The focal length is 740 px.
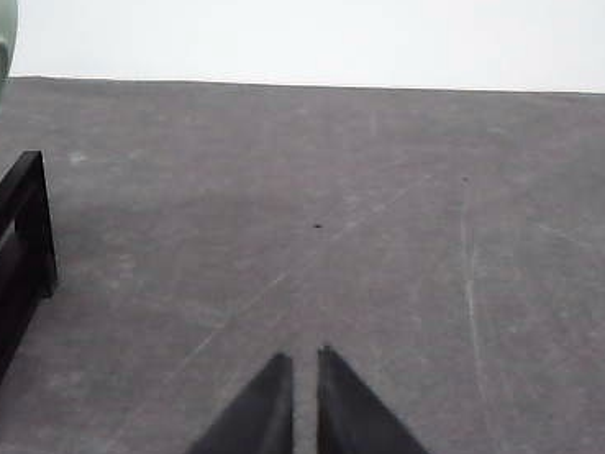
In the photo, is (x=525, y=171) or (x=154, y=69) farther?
(x=154, y=69)

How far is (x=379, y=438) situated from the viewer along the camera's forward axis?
0.310ft

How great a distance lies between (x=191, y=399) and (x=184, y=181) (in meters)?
0.226

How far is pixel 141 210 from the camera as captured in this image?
0.482m

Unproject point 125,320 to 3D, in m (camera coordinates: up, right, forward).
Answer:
(-0.047, -0.089, 0.375)

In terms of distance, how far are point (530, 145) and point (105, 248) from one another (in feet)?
1.197

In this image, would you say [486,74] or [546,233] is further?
[486,74]

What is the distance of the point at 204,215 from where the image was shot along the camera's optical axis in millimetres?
479

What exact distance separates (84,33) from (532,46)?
1.438 ft

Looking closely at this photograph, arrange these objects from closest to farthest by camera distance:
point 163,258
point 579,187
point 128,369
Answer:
point 128,369 < point 163,258 < point 579,187

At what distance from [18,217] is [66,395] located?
8.8 centimetres

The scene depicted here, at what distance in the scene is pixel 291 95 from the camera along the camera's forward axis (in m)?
0.700

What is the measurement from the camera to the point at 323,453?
107mm

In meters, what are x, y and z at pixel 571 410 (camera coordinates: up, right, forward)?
(-0.081, 0.119, 0.334)

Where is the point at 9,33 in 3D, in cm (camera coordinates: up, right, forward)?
(8.1, -12.3, 31.0)

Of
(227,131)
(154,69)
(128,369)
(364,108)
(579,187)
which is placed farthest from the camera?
(154,69)

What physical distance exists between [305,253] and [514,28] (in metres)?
0.406

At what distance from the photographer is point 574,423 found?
1.070 feet

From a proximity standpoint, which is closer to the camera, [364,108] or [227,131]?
[227,131]

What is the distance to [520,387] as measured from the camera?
1.135ft

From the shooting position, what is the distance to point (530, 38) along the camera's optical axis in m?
0.728

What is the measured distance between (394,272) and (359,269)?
2.0 centimetres

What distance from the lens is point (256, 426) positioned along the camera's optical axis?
3.85 inches
